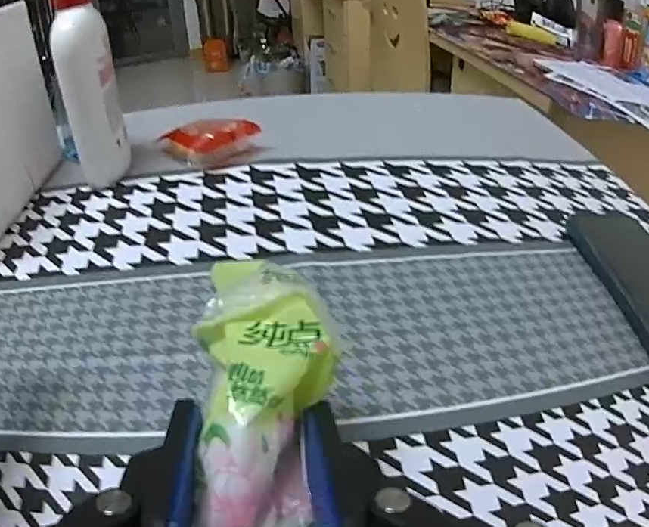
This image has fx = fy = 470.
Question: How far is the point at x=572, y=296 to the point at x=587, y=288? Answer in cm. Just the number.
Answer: 1.9

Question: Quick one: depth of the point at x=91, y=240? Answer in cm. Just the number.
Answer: 28.1

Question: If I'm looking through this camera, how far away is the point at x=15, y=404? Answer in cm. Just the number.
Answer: 17.9

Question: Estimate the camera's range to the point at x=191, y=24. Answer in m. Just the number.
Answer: 3.329

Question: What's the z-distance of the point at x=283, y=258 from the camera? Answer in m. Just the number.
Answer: 0.269

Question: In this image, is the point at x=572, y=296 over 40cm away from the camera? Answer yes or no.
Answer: no

